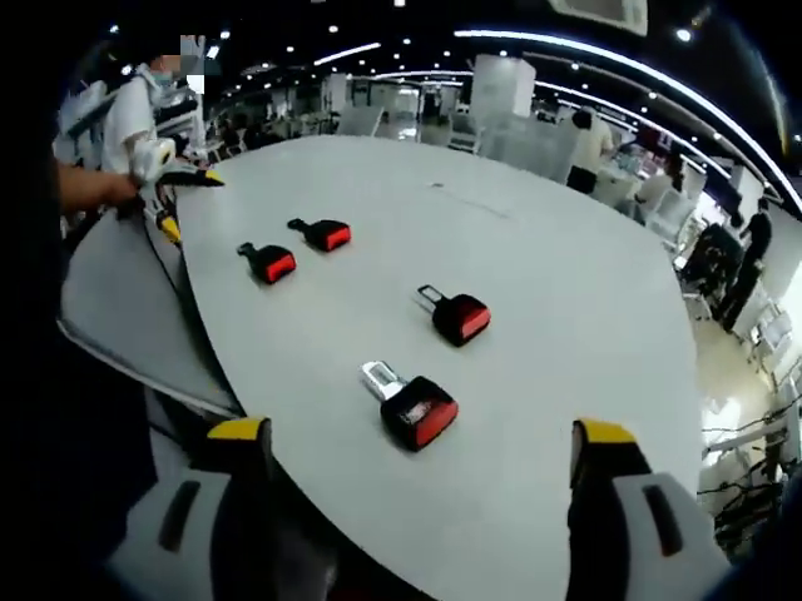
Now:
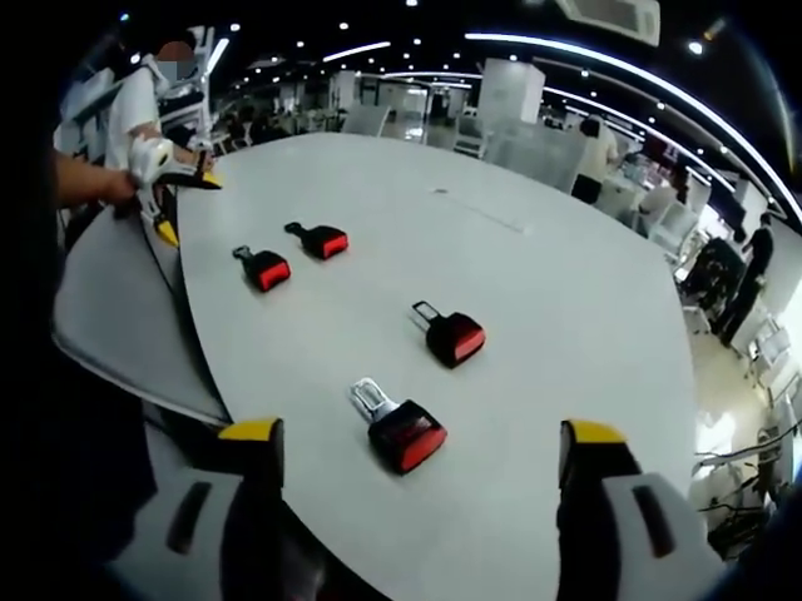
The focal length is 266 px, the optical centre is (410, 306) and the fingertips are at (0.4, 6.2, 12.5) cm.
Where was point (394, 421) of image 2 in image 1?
[406, 398]
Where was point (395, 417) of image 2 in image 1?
[406, 394]
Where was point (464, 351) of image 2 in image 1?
[470, 329]
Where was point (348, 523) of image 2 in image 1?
[363, 504]
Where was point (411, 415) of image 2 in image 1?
[422, 391]
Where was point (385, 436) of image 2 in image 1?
[397, 413]
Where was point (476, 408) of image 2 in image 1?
[484, 385]
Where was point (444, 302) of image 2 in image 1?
[447, 286]
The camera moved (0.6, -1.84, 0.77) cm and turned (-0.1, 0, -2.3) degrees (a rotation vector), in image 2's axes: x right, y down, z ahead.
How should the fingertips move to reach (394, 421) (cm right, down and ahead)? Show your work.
Same point in image 1: (406, 398)
Lens distortion: too large to triangulate
Depth by eye ≈ 19.3 cm
Right of the camera ≈ -1.2 cm
Down from the camera ≈ 9.0 cm
Offset = (right, down, depth) - fingertips = (-1.2, 9.0, 19.3) - (0.4, 6.2, 12.5) = (-1.6, 2.8, 6.8) cm
Between the fingers? no
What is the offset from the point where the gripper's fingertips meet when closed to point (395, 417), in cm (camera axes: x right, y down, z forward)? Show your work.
Same point in image 1: (406, 394)
Lens distortion: too large to triangulate
Depth by eye ≈ 19.5 cm
Right of the camera ≈ -1.2 cm
Down from the camera ≈ 8.7 cm
Offset = (right, down, depth) - fingertips = (-1.2, 8.7, 19.5) - (0.4, 6.2, 12.5) = (-1.6, 2.5, 7.0) cm
Between the fingers? no
